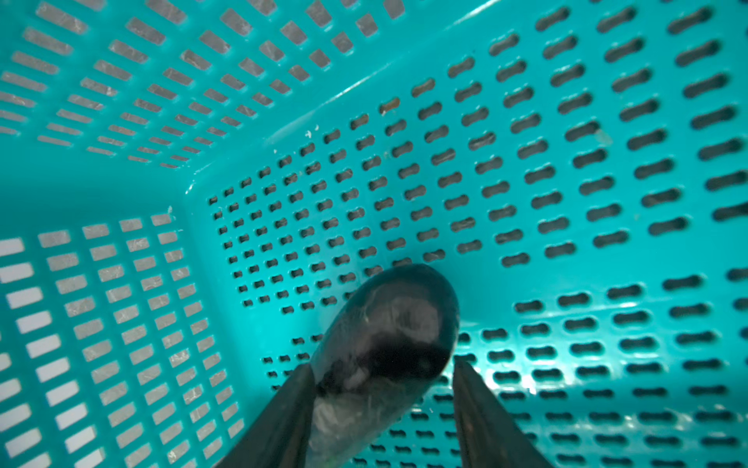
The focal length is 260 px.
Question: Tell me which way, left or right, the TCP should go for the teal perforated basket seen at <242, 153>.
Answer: To line up with the teal perforated basket seen at <242, 153>, the gripper must shift left.

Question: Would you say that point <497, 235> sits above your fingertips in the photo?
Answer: Yes.

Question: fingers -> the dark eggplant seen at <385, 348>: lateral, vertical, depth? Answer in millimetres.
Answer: My fingers reach the dark eggplant seen at <385, 348> once I move 3 mm to the right, 13 mm up and 3 mm forward.

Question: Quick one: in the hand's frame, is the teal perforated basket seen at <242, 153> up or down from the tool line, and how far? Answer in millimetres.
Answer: In the eye-in-hand camera, the up/down gap between the gripper's aim and the teal perforated basket seen at <242, 153> is 58 mm up.

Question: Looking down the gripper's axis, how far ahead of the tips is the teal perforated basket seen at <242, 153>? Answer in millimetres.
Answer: Depth-wise, along the approach, the teal perforated basket seen at <242, 153> lies in front of the fingers by 88 mm.

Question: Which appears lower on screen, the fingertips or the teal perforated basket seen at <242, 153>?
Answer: In the image, the fingertips appear lower than the teal perforated basket seen at <242, 153>.

